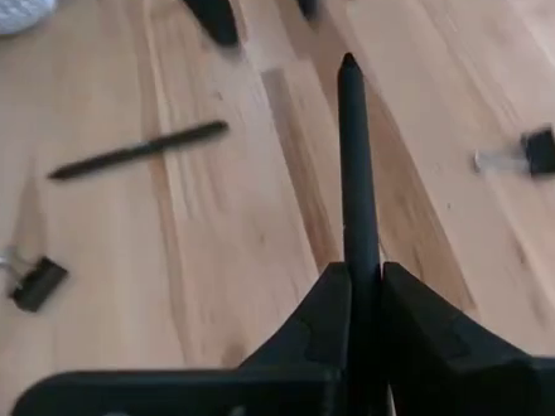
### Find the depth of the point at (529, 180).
Measured from the camera, the point at (529, 180) is 25.9 centimeters away.

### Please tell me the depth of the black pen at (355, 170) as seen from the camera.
The black pen at (355, 170) is at a depth of 10.9 centimeters.

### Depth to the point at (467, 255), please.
The distance between the lens and the point at (467, 255) is 24.9 centimeters.

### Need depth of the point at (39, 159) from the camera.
The camera is separated from the point at (39, 159) by 34.3 centimeters.

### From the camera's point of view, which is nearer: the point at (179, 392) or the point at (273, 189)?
Checking the point at (179, 392) against the point at (273, 189), the one with less depth is the point at (179, 392).

